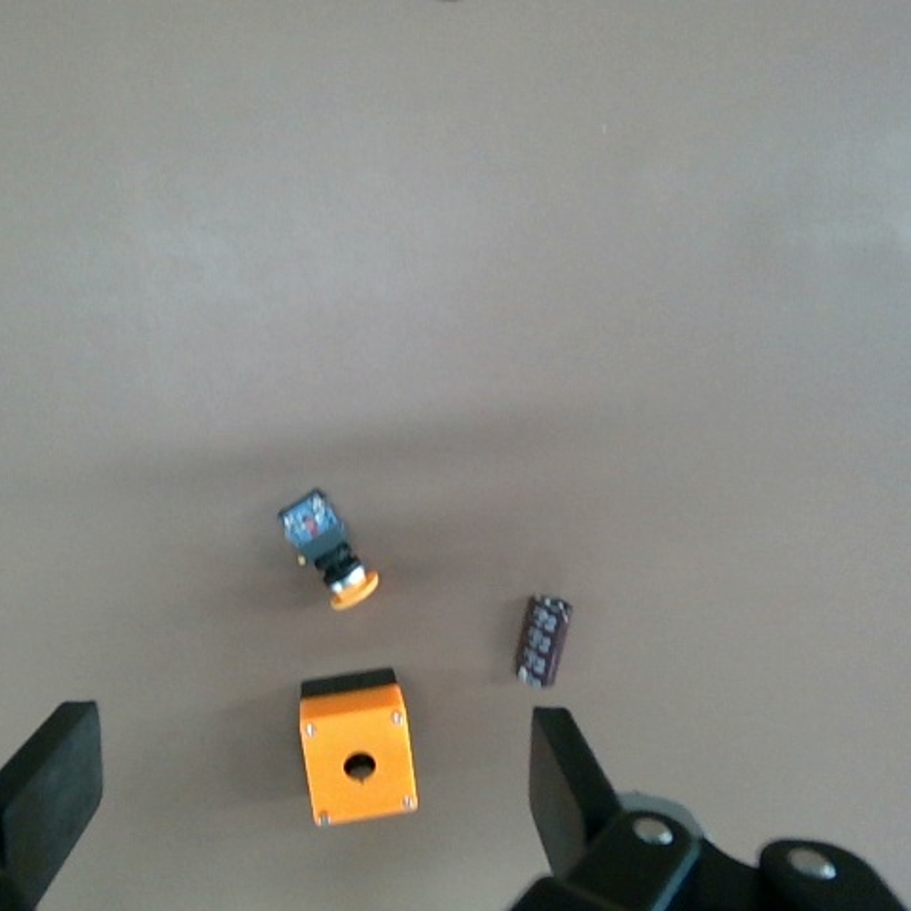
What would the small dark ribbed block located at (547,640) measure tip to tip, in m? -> about 0.069 metres
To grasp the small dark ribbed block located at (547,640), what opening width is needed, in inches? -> about 1.3 inches
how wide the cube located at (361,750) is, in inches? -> about 2.9 inches
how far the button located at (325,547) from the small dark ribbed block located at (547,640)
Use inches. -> about 6.9 inches
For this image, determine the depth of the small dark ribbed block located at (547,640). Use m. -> about 0.534 metres
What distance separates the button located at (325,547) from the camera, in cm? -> about 51.5 centimetres
